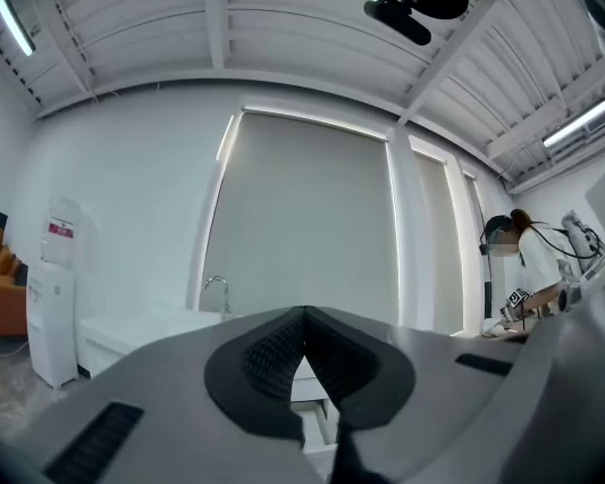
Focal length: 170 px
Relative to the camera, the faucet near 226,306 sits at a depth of 84.3 centimeters.
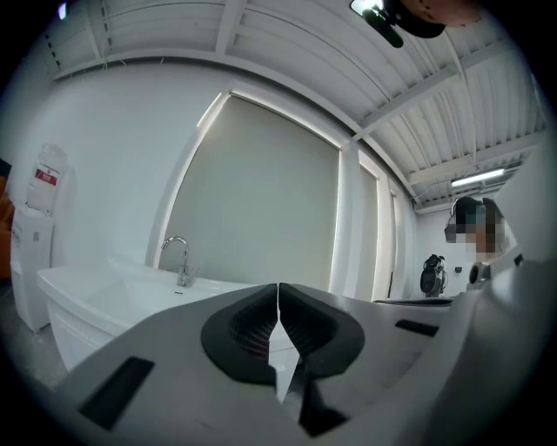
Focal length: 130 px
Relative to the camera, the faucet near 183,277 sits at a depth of 56.9 centimeters.
